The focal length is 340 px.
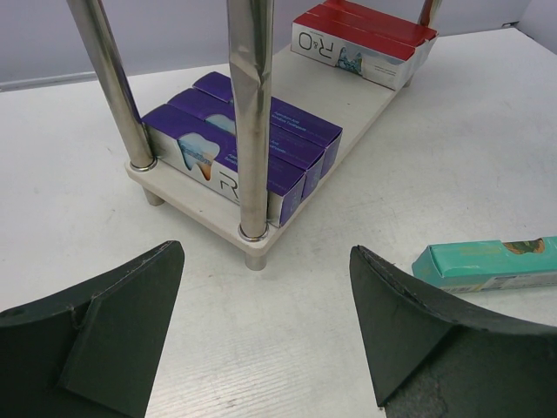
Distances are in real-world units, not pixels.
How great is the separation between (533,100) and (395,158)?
33.6 cm

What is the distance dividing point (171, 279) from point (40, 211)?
383 mm

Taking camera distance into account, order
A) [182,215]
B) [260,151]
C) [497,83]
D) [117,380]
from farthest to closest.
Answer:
1. [497,83]
2. [182,215]
3. [260,151]
4. [117,380]

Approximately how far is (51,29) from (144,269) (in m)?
0.632

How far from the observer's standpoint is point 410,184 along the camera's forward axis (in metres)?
0.474

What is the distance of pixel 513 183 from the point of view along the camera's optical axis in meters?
0.484

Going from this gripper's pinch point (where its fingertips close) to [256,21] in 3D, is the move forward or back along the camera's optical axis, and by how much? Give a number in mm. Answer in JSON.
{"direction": "forward", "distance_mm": 23}

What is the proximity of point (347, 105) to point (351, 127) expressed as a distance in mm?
48

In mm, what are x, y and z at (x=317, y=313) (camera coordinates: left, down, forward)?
(-42, 105, 357)

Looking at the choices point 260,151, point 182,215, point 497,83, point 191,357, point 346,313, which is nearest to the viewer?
point 260,151

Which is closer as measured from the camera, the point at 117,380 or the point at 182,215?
the point at 117,380

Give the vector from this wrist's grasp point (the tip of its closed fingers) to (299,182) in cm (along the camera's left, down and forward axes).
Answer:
(-2.7, -4.6, 17.2)

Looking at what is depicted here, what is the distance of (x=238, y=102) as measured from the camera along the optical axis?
216 millimetres

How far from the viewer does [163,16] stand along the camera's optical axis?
22.80 inches

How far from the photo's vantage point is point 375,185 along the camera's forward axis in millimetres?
469

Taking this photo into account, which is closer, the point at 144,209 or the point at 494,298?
the point at 494,298

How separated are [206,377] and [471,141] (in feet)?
1.668

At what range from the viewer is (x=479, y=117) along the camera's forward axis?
574 millimetres

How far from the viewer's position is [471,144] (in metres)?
0.531

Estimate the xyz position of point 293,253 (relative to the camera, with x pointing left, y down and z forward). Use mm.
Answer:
(-20, 47, 399)

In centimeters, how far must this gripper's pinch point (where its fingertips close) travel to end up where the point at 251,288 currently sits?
23.2

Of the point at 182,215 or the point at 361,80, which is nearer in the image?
the point at 182,215

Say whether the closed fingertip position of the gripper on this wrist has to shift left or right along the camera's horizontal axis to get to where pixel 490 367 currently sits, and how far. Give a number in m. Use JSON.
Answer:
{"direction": "right", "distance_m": 0.041}

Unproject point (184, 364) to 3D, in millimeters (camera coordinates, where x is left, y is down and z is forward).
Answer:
(87, 143, 322)

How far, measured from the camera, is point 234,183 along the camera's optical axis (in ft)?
1.086

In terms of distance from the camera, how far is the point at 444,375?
0.071 m

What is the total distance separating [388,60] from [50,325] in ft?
1.698
